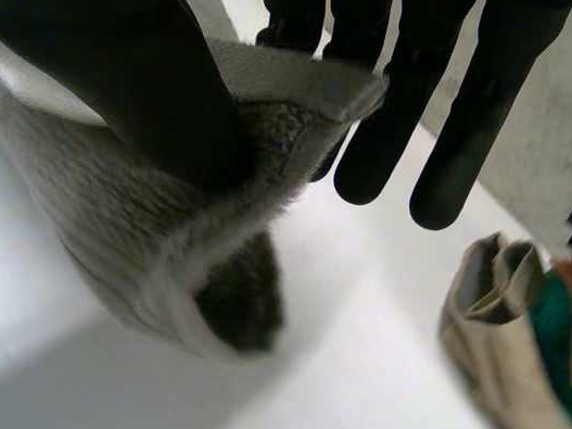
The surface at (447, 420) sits 10.5 inches from the camera.
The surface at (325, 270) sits 11.6 inches from the camera.
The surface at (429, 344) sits 12.0 inches from the camera.
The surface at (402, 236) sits 15.3 inches from the camera.
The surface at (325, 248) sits 12.3 inches from the camera.
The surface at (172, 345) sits 7.7 inches from the camera.
